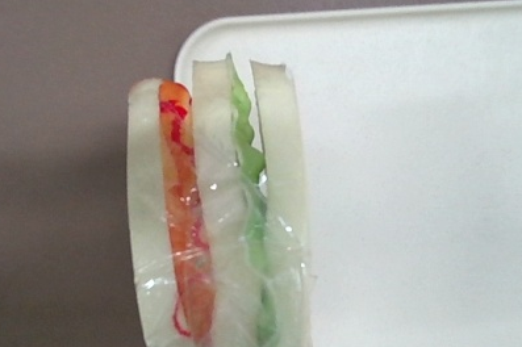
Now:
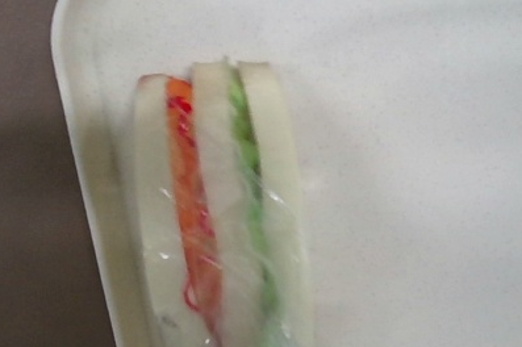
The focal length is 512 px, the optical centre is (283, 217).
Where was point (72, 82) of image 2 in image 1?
hidden
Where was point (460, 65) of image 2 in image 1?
[419, 92]
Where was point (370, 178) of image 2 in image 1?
[361, 162]
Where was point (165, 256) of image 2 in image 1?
moved
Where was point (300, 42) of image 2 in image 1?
[319, 77]
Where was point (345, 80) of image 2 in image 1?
[346, 100]
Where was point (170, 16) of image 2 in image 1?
[242, 60]
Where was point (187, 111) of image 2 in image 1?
moved
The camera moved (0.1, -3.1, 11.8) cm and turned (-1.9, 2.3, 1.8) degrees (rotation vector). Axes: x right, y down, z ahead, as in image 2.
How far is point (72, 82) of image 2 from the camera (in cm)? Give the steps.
In image 1: hidden, so can't triangulate
Depth: about 17.9 cm
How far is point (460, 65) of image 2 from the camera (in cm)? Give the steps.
In image 1: (419, 92)
Lens distortion: small
Without the rotation = (419, 92) rotated by (1.9, -2.3, -1.8) degrees = (394, 71)
Disparity in x = 394 - 460 = -66 px
Pixels from centre = 394 - 283 = 111 px
Depth = (focal length * move right - pixels from centre * move ahead) / disparity = (512 * 0.1 - 111 * 11.8) / (-66) = (51.2 - 1309.8) / (-66) = -1258.6 / (-66) = 19.1 cm
